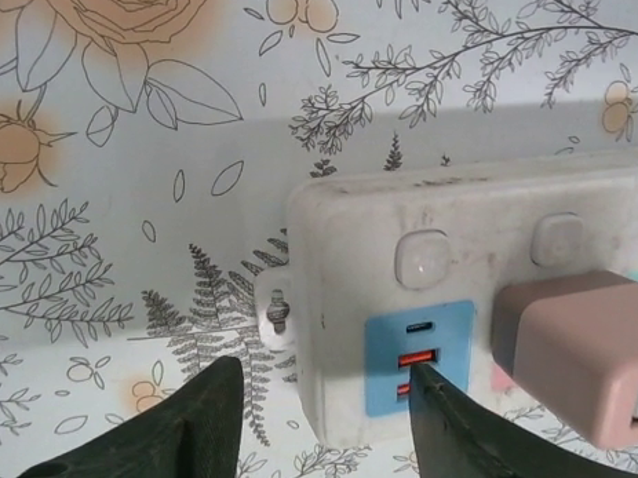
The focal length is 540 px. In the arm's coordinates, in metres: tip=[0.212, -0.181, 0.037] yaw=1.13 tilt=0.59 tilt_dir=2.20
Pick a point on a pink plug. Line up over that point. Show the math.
Pink plug: at (615, 358)
Where the gripper would land: (323, 369)
Gap right in the image ≈ 0.054 m
Gap up in the image ≈ 0.017 m
Image right, in the arm's axes = (cos(yaw), sin(yaw)) = (cos(1.13), sin(1.13)) = (0.427, 0.904)
Image up, in the arm's axes = (-sin(yaw), cos(yaw)) = (-0.904, 0.427)
Move = gap right · image right + gap up · image up = 0.054 · (0.427, 0.904) + 0.017 · (-0.904, 0.427) = (0.008, 0.056) m
Target = tip + move = (0.212, -0.181) + (0.008, 0.056) = (0.220, -0.125) m
Distance to move = √(0.008² + 0.056²) = 0.057 m
Lined up already (within 0.02 m)? 0.057 ≥ 0.02, so no
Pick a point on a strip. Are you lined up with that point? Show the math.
Strip: at (546, 205)
Where the gripper would land: (323, 369)
Gap right in the image ≈ 0.064 m
Gap up in the image ≈ 0.043 m
Image right, in the arm's axes = (cos(yaw), sin(yaw)) = (cos(1.13), sin(1.13)) = (0.427, 0.904)
Image up, in the arm's axes = (-sin(yaw), cos(yaw)) = (-0.904, 0.427)
Move = gap right · image right + gap up · image up = 0.064 · (0.427, 0.904) + 0.043 · (-0.904, 0.427) = (-0.012, 0.076) m
Target = tip + move = (0.212, -0.181) + (-0.012, 0.076) = (0.200, -0.105) m
Distance to move = √((-0.012)² + 0.076²) = 0.077 m
Lined up (within 0.02 m)? 0.077 ≥ 0.02, so no
